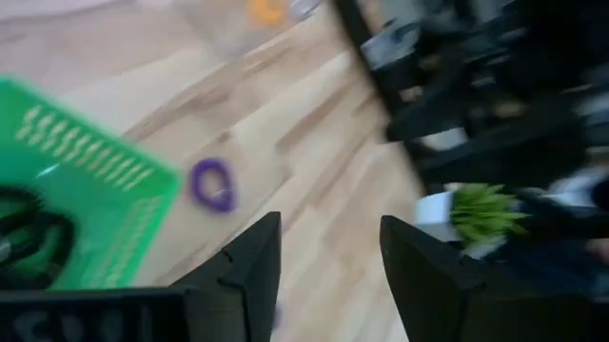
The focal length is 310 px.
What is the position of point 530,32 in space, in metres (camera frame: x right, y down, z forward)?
(0.131, -0.083, 0.179)

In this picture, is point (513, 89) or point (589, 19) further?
point (513, 89)

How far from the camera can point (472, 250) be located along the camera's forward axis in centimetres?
60.8

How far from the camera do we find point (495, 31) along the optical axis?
194mm

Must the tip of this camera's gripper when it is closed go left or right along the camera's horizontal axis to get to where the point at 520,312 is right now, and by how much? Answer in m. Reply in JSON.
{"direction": "right", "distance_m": 0.023}

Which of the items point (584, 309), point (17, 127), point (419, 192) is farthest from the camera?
point (419, 192)

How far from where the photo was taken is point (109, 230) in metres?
0.228

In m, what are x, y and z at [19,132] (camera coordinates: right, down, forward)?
(-0.182, -0.026, 0.193)

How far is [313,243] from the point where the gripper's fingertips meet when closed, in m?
0.281

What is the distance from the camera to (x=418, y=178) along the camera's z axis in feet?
2.065

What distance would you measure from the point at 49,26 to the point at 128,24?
0.196 feet

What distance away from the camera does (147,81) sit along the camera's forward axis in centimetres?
27.5

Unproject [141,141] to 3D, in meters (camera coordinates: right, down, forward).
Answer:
(-0.141, -0.028, 0.261)

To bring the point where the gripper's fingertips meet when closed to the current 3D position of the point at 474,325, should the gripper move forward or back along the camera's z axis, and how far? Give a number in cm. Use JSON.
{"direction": "back", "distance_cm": 5.3}

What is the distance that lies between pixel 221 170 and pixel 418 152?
1.390 ft

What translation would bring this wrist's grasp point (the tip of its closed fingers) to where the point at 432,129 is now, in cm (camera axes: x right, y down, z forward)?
(7.7, -5.0, 10.4)

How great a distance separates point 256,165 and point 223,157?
42mm

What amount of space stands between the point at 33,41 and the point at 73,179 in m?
0.104

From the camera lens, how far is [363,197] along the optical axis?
479 mm

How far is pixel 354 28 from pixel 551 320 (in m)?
0.569

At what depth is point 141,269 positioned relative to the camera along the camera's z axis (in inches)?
9.49

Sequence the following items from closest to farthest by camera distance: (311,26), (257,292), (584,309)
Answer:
(584,309) → (257,292) → (311,26)

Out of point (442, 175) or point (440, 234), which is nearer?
point (442, 175)

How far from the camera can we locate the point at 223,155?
0.316 metres

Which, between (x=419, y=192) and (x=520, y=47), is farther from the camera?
(x=419, y=192)

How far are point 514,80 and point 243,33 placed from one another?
0.960 ft

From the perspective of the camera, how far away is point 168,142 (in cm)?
27.7
